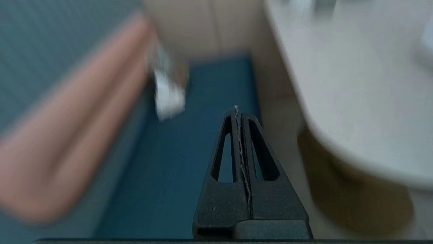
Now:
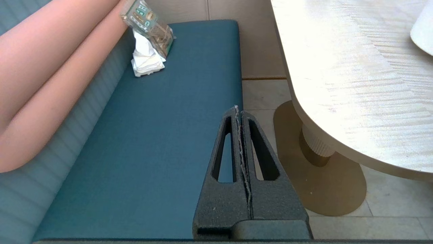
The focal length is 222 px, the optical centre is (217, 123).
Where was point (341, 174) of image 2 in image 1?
[382, 197]
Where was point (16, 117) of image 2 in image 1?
[59, 170]
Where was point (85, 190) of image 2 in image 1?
[119, 235]
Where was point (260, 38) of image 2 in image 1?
[273, 69]
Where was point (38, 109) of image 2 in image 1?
[76, 161]
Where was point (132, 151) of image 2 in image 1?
[160, 192]
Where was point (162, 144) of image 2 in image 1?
[188, 183]
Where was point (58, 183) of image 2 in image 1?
[94, 229]
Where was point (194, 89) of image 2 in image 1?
[214, 126]
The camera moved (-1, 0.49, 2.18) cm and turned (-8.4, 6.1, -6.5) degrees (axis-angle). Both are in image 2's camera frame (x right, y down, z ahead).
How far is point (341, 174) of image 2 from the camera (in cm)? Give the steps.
Same point in image 1: (382, 197)
Lens distortion: small
Corrected for the turn = (382, 197) rotated by (8.4, -6.1, 6.5) degrees = (336, 174)
Parallax in x = 336 - 341 = -5 px, too small to triangulate
Estimated depth ~ 108.9 cm
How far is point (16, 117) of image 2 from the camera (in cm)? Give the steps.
Same point in image 1: (59, 170)
Lens distortion: small
Corrected for the turn = (59, 170) rotated by (8.4, -6.1, 6.5) degrees = (20, 119)
Parallax in x = 20 - 16 = 4 px, too small to triangulate
Estimated depth ~ 52.3 cm
